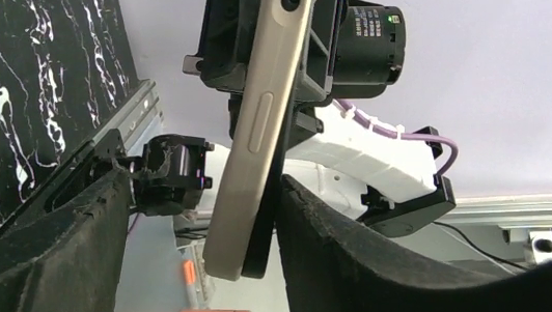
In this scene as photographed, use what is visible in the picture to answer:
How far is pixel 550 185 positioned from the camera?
33.06 inches

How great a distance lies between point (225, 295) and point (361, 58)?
91.9cm

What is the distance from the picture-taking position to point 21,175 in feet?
1.320

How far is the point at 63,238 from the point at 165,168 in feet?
1.331

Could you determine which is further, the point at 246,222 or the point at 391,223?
the point at 391,223

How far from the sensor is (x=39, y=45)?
442 millimetres

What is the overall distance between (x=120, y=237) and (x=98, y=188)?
1.7cm

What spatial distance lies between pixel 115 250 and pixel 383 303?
0.079 metres

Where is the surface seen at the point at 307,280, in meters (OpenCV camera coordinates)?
(0.006, 0.025, 0.096)

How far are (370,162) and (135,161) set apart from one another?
265mm

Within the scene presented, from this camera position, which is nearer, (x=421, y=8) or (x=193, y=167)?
(x=193, y=167)

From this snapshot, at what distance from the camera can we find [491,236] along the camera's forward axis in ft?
2.840

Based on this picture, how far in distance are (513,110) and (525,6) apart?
0.166 meters

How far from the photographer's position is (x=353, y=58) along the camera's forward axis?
31.1cm

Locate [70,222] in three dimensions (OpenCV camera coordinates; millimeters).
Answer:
(-44, 14, 91)

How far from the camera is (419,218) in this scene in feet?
1.733

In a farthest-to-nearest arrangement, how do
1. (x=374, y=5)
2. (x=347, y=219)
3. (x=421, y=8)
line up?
(x=421, y=8), (x=374, y=5), (x=347, y=219)

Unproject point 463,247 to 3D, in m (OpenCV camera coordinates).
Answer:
(0.290, 0.142, 0.767)

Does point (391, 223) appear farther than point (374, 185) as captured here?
Yes

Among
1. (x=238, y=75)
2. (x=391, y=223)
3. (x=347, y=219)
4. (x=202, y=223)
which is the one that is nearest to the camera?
(x=347, y=219)

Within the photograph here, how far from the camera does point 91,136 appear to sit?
0.551 m

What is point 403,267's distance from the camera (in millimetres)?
73

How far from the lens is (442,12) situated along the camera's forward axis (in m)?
0.699
